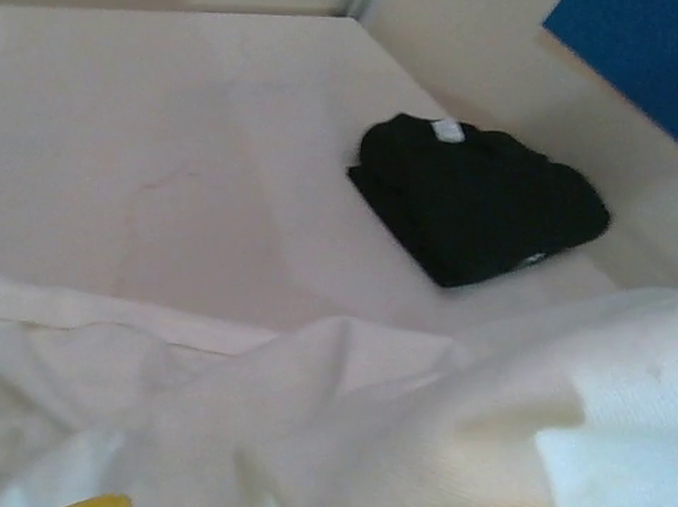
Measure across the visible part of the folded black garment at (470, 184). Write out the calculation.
Physical span ≈ 18.6 cm
Endpoints: (414, 116), (536, 263)
Span in pixels = sqrt((536 - 414)^2 + (263 - 116)^2) = 191 px
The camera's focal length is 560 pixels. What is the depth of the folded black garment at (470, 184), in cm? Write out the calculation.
Depth = focal length * physical span / span in pixels = 560 * 18.6 / 191 = 54.5 cm
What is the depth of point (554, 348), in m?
0.083
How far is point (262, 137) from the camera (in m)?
0.508
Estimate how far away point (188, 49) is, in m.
0.545
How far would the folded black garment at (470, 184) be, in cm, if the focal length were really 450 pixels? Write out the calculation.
Depth = focal length * physical span / span in pixels = 450 * 18.6 / 191 = 43.8 cm
